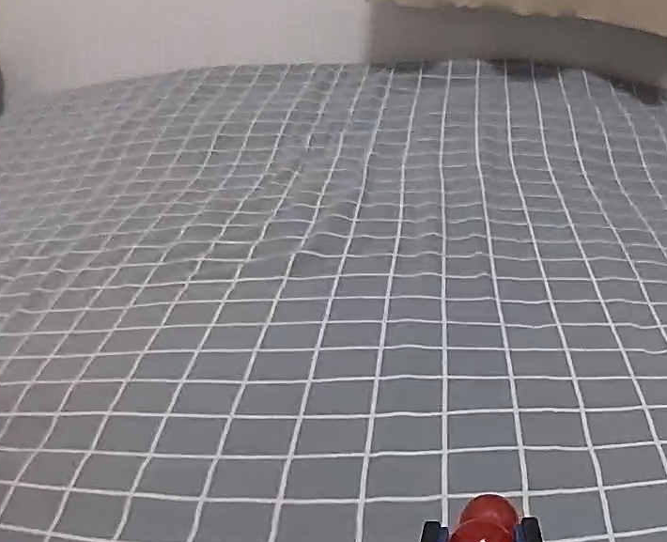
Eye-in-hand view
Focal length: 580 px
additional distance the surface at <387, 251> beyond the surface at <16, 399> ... 5.9 in
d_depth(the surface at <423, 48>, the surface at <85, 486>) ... 26.9 in
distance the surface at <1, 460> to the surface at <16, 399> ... 2.8 in
